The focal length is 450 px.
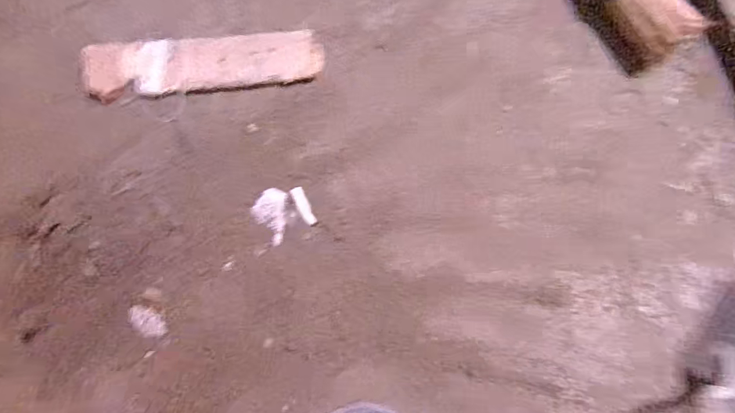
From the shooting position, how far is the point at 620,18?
0.459 metres

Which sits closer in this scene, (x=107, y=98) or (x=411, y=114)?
(x=411, y=114)

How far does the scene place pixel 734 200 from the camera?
0.457 metres

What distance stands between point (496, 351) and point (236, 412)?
28.5cm

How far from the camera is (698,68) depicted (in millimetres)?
483

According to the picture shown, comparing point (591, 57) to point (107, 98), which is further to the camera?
point (107, 98)

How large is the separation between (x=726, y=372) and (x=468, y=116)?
0.349 m

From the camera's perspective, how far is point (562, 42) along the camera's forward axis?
18.92 inches

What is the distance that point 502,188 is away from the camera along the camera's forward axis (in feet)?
1.575

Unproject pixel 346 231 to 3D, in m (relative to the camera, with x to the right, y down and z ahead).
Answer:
(-0.023, 0.027, 0.492)

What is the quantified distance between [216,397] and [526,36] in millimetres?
511

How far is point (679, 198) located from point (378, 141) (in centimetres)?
32.0

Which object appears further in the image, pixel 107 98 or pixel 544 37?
pixel 107 98

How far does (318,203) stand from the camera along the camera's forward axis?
0.493 m

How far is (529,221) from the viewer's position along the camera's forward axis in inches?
18.66

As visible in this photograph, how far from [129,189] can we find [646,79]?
22.71 inches

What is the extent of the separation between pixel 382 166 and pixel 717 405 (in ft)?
1.204

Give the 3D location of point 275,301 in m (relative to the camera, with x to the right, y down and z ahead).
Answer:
(-0.094, 0.097, 0.461)

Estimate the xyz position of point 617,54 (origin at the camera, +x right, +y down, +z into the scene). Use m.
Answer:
(0.264, -0.160, 0.476)

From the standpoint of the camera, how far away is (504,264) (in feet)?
1.570

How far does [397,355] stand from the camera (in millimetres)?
483
